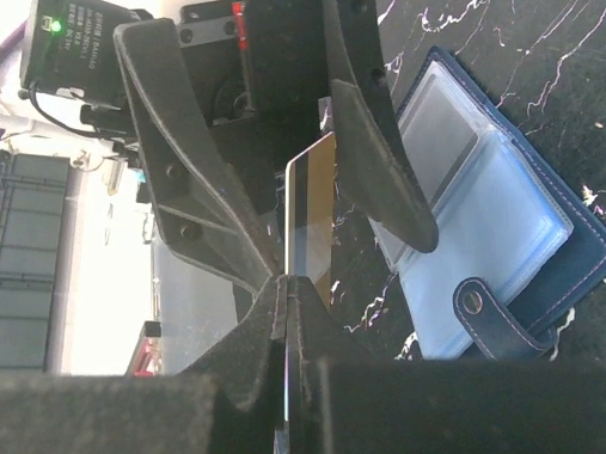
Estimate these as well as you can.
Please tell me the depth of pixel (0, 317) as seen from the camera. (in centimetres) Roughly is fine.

approx. 226 centimetres

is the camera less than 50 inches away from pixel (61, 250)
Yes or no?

no

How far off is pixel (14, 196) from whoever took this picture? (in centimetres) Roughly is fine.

approx. 264 centimetres

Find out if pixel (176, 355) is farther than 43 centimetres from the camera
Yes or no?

yes

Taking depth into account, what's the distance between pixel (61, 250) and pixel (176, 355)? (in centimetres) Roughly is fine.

approx. 201 centimetres

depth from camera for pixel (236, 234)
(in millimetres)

approx. 195 millimetres

